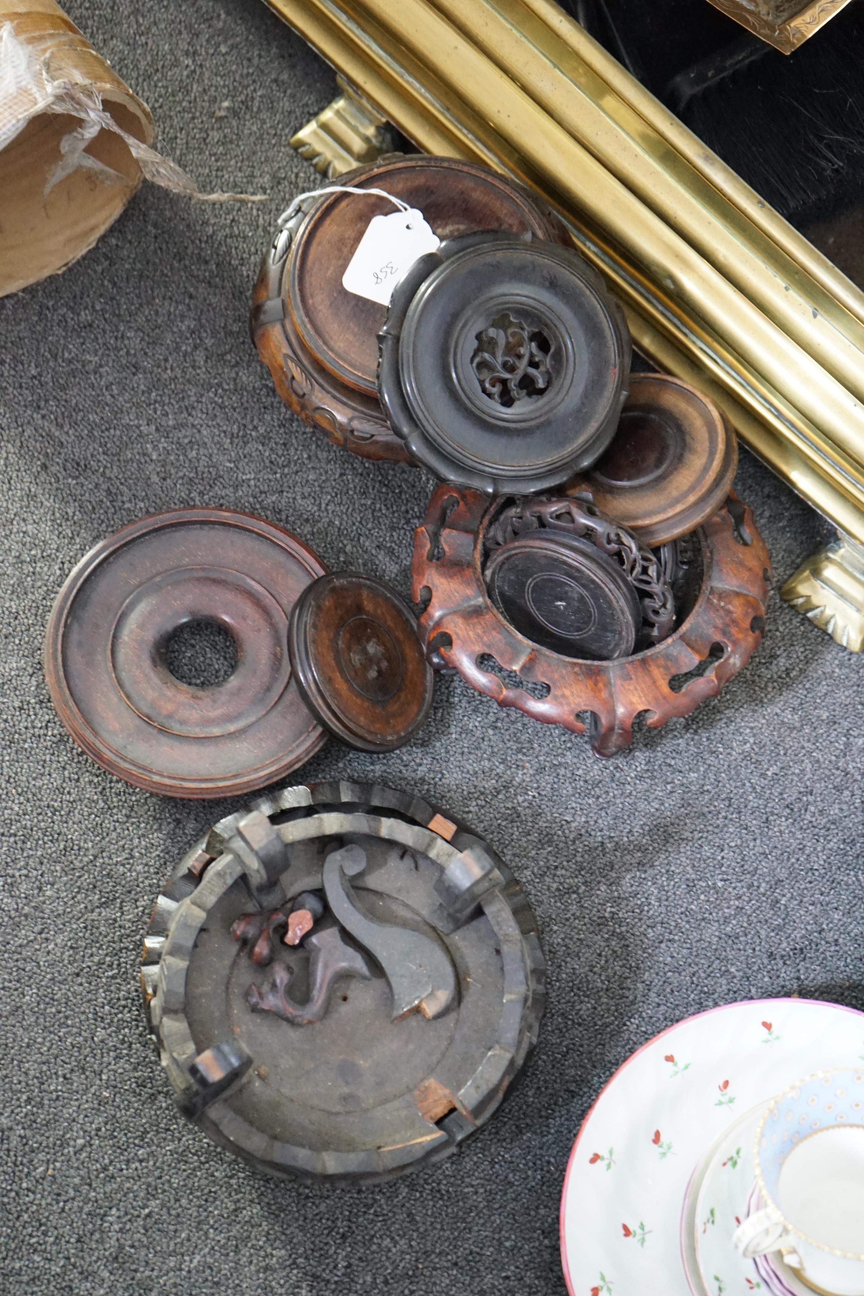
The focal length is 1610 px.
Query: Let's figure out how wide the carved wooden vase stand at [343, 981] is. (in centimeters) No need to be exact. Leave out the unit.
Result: 16
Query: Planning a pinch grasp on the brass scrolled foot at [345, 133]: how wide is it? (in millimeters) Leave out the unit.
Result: 42
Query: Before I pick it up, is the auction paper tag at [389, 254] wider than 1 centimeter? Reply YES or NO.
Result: YES
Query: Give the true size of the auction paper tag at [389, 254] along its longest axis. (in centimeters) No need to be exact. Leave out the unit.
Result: 4
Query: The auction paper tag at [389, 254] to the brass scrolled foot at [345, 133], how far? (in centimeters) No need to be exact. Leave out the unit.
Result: 11
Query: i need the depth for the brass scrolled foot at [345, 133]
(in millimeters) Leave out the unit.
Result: 742
